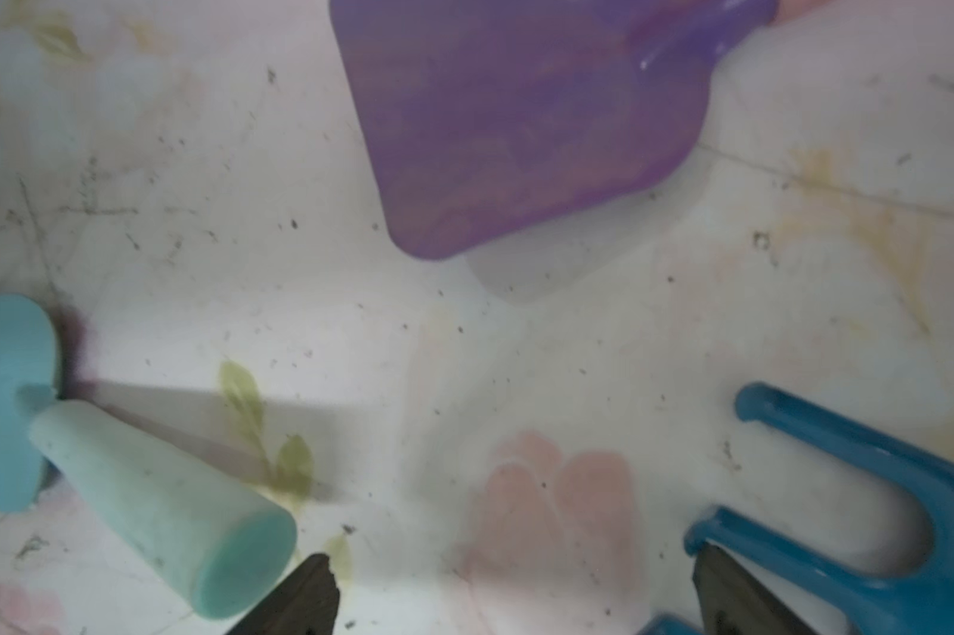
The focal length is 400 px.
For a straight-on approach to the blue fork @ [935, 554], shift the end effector 100 mm right and 4 mm up.
